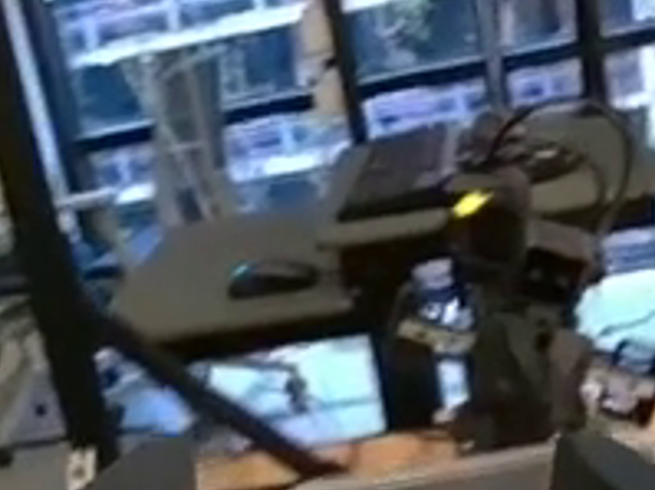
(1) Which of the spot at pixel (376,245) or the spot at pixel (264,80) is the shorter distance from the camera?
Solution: the spot at pixel (376,245)
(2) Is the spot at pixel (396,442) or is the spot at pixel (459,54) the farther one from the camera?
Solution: the spot at pixel (459,54)
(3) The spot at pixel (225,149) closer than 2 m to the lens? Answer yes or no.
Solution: no
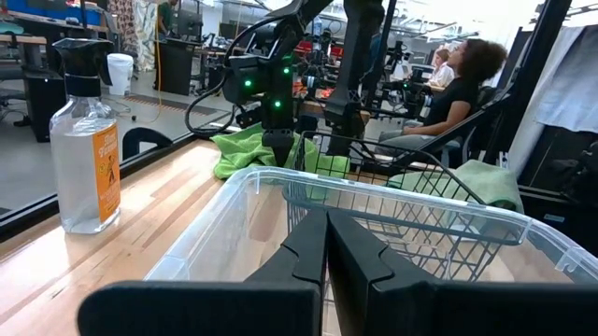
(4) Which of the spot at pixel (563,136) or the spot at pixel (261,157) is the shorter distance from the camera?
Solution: the spot at pixel (261,157)
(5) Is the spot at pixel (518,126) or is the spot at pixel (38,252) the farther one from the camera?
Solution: the spot at pixel (518,126)
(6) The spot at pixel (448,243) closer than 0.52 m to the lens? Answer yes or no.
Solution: yes
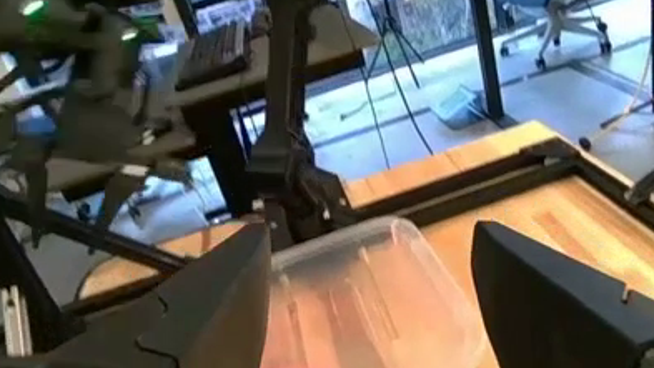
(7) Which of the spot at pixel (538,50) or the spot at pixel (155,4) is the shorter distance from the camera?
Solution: the spot at pixel (155,4)
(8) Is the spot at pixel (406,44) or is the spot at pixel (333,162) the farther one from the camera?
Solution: the spot at pixel (406,44)
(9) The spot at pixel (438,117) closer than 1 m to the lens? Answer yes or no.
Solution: no
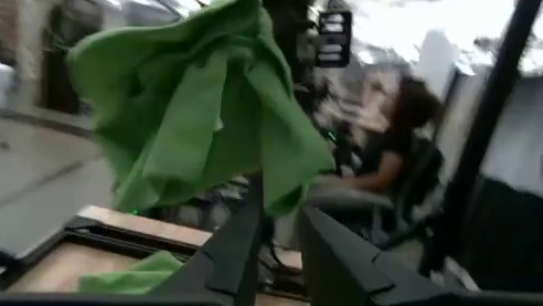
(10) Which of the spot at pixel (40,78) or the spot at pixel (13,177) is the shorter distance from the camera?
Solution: the spot at pixel (13,177)
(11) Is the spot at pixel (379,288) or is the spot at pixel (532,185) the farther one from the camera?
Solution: the spot at pixel (532,185)
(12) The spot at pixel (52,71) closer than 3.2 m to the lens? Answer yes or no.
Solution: no
